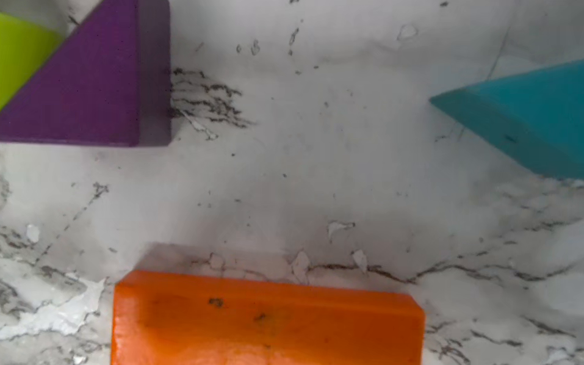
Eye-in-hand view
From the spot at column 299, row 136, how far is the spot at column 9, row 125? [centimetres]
7.7 cm
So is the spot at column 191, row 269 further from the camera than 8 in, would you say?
No
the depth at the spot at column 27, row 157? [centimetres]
12.8 cm
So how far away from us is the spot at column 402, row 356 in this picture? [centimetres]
11.7 cm
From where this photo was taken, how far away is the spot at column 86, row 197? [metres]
0.129 m
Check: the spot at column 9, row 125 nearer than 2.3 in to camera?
No
